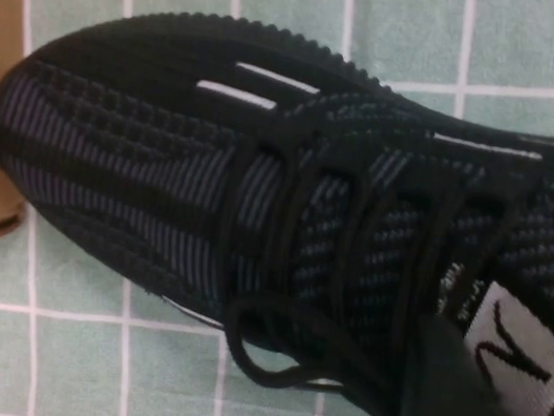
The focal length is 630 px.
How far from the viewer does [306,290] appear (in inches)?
6.33

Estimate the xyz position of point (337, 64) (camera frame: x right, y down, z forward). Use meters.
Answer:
(0.019, -0.045, 0.202)

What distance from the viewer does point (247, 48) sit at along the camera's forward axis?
19.5cm

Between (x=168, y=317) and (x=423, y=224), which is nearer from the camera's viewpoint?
(x=423, y=224)

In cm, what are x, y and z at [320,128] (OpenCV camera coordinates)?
(1.2, -2.1, 16.9)

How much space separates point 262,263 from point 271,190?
19mm

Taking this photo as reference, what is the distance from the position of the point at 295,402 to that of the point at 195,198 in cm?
10.6

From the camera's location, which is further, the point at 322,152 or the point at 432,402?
the point at 322,152

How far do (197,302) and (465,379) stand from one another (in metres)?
0.11

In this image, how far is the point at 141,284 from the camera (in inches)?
7.84

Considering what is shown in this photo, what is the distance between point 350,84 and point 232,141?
0.04 m

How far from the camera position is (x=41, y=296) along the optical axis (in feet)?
0.83

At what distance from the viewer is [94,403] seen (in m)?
0.26

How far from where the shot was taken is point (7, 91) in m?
0.20

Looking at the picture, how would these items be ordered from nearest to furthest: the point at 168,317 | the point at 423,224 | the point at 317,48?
the point at 423,224 < the point at 317,48 < the point at 168,317

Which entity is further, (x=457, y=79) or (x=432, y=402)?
(x=457, y=79)

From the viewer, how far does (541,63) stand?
20.7 cm

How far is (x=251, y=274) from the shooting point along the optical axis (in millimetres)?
168

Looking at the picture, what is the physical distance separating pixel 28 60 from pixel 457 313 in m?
0.15

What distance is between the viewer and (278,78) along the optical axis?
185 mm

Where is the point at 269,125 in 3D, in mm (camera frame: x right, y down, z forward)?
(-2, -22, 171)

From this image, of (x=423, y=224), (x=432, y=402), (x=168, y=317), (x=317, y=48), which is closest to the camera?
(x=432, y=402)

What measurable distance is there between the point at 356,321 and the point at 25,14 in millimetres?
170
